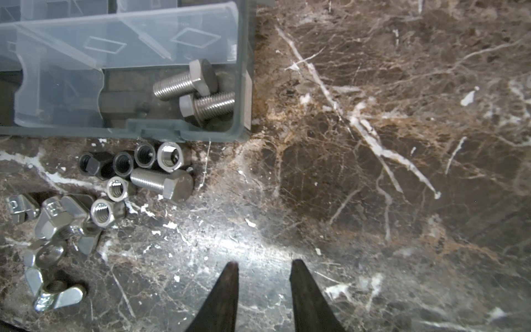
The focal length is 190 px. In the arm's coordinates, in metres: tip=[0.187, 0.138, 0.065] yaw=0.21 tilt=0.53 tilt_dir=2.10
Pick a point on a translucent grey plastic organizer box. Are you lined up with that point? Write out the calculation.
Translucent grey plastic organizer box: pixel (91, 58)
Where the gripper would land: (276, 232)
Offset right in the picture ≈ -0.151 m
Offset up in the picture ≈ 0.136 m
Picture right, in the arm's axes = (cos(yaw), sin(yaw)) = (cos(0.21), sin(0.21)) = (0.978, 0.208)
Picture up, in the arm's axes = (-sin(yaw), cos(yaw)) = (-0.208, 0.978)
Move = offset right × picture right + offset up × picture up = -0.151 × (0.978, 0.208) + 0.136 × (-0.208, 0.978) = (-0.176, 0.102) m
Target = tip + move = (0.187, 0.138) + (-0.176, 0.102) = (0.011, 0.240) m
Distance to move = √((-0.176)² + 0.102²) = 0.203 m
Lined up (within 0.02 m)? 0.203 ≥ 0.02, so no
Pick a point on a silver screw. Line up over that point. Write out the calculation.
Silver screw: pixel (174, 186)
Where the gripper would land: (276, 232)
Offset right in the picture ≈ -0.073 m
Offset up in the picture ≈ 0.037 m
Picture right, in the arm's axes = (cos(yaw), sin(yaw)) = (cos(0.21), sin(0.21)) = (0.978, 0.208)
Picture up, in the arm's axes = (-sin(yaw), cos(yaw)) = (-0.208, 0.978)
Move = offset right × picture right + offset up × picture up = -0.073 × (0.978, 0.208) + 0.037 × (-0.208, 0.978) = (-0.079, 0.021) m
Target = tip + move = (0.187, 0.138) + (-0.079, 0.021) = (0.108, 0.159) m
Distance to move = √((-0.079)² + 0.021²) = 0.082 m
Lined up before the move (within 0.02 m)? 0.082 ≥ 0.02, so no
